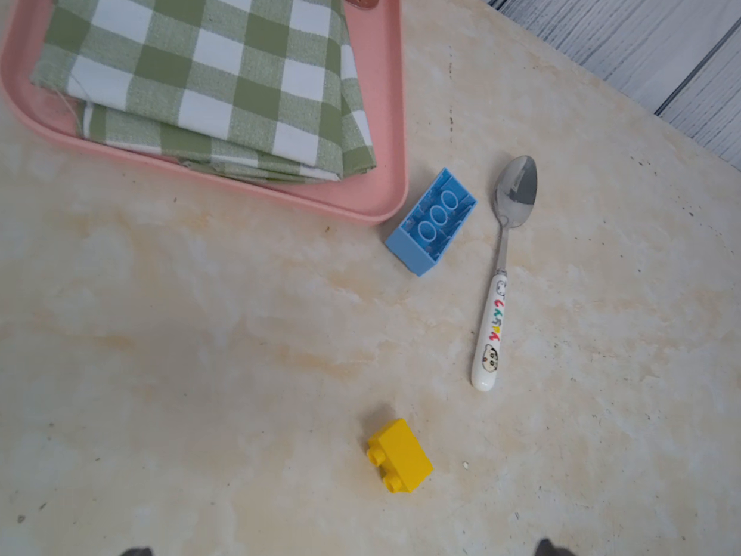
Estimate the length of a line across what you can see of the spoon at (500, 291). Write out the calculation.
Physical span ≈ 17.6 cm
Edge pixels: (486, 391), (519, 157)
Span in pixels = √((519 - 486)² + (391 - 157)²) = 236 px
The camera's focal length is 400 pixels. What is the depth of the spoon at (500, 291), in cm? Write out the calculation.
Distance = focal length · physical span / span in pixels = 400 · 17.6 / 236 = 29.8 cm
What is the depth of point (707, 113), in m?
0.47
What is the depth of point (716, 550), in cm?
31.1
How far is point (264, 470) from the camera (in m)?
0.20
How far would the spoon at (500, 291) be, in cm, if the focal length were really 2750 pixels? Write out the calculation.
Distance = focal length · physical span / span in pixels = 2750 · 17.6 / 236 = 205.1 cm
